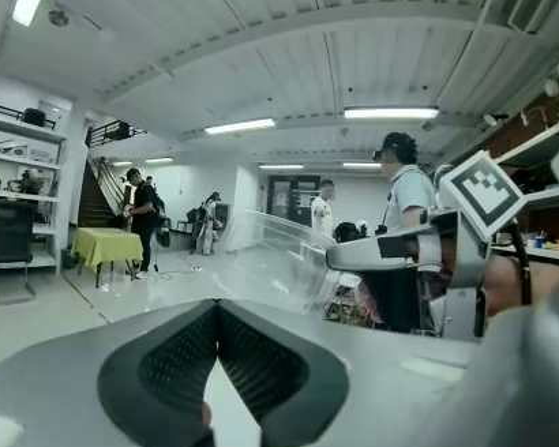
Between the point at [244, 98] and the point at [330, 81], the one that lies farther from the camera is the point at [244, 98].
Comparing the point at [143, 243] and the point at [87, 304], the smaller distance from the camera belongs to the point at [87, 304].
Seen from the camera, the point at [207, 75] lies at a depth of 2.25 meters.
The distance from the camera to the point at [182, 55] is 1.75 meters.
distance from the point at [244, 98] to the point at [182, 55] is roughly 1.28 meters
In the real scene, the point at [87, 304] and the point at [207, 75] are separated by 3.15 meters, point to point.
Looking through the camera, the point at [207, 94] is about 2.73 meters away.
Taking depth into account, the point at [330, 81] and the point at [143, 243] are 3.44 meters apart.
